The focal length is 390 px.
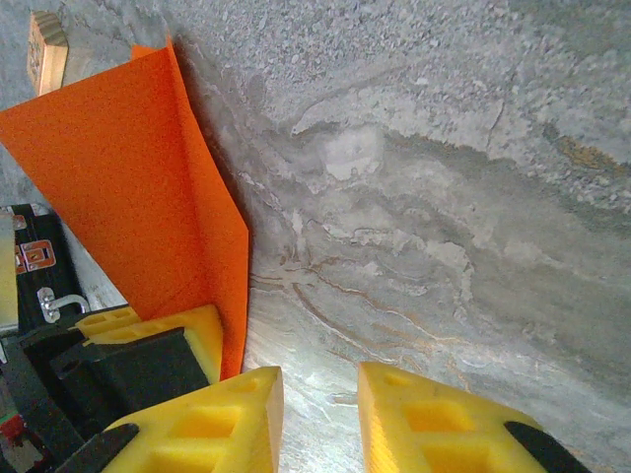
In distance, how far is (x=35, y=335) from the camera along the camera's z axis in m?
0.167

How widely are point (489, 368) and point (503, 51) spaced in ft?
0.267

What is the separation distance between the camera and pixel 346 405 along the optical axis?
0.503ft

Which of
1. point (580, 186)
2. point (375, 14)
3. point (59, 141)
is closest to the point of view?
point (580, 186)

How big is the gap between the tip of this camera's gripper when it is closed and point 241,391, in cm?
2.4

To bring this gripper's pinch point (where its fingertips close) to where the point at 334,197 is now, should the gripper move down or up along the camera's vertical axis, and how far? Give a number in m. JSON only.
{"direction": "up", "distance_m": 0.049}

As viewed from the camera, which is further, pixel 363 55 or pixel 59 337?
pixel 59 337

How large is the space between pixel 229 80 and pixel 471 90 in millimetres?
100

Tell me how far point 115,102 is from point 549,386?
0.616ft

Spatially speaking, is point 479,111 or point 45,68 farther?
point 45,68

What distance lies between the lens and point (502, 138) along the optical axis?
0.091 meters

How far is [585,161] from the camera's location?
0.264 ft

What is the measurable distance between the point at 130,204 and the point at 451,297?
0.143 m

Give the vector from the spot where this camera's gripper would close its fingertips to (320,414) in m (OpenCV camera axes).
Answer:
(0.001, 0.042, 0.073)

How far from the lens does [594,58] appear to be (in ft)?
0.248

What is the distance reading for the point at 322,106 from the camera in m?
0.125

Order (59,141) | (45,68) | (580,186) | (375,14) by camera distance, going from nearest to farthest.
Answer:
(580,186) → (375,14) → (59,141) → (45,68)

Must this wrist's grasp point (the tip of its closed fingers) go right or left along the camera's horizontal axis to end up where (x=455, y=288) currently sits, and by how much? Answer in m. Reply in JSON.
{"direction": "right", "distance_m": 0.038}

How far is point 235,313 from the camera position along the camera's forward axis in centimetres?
19.1

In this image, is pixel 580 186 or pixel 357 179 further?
pixel 357 179

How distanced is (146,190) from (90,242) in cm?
3.3

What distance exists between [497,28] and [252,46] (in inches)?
3.46

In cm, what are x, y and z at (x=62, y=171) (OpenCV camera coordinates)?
(-10.6, -2.7, 16.0)

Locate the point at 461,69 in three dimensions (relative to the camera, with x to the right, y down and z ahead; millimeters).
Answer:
(35, -41, 93)

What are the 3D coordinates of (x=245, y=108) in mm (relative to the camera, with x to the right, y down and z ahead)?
(-29, -51, 153)

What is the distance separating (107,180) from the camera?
168 millimetres

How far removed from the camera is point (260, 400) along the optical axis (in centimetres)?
7.2
